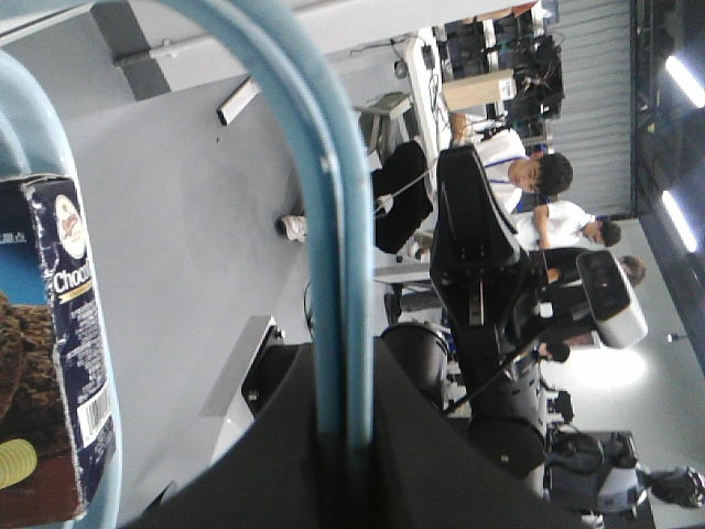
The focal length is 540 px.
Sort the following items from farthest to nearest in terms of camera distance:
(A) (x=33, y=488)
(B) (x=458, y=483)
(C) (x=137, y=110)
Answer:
(C) (x=137, y=110)
(A) (x=33, y=488)
(B) (x=458, y=483)

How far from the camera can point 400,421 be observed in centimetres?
8.5

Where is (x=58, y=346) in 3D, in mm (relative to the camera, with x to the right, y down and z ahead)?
(-110, 42, 216)

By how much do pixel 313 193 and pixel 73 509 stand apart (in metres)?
0.205

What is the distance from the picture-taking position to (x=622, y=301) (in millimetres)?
315

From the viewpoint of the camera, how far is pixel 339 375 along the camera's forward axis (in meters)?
0.082

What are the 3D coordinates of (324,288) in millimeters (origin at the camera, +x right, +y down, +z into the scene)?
(-2, 8, 85)

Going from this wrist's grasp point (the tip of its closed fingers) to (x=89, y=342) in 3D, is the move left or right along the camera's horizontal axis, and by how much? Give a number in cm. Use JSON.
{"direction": "left", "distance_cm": 10.7}

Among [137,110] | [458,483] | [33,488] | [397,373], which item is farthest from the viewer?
[137,110]

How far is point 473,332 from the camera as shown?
0.351 m

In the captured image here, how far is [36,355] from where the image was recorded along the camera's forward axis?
8.26 inches

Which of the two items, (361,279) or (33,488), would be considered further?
(33,488)

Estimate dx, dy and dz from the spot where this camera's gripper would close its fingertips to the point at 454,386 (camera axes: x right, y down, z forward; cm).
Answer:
(8.6, 7.9, 28.8)

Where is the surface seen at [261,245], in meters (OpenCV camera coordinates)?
(-0.334, 0.022, 2.339)

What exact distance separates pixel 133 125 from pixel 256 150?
81.2 centimetres

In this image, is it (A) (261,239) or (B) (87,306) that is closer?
(B) (87,306)

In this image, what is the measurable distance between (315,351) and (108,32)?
5.808 feet

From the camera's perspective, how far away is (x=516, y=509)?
0.202 ft

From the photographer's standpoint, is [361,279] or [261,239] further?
[261,239]

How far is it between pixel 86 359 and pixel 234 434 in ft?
0.981

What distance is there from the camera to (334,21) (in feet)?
4.875

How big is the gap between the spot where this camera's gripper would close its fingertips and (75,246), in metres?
0.154

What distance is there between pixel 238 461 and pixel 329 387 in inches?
0.61

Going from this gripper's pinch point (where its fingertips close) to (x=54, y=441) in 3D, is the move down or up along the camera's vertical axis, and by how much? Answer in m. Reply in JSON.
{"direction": "down", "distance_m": 0.049}

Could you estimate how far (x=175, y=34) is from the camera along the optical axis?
1.612 metres

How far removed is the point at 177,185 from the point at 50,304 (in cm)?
166.8

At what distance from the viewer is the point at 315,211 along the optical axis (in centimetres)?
8.3
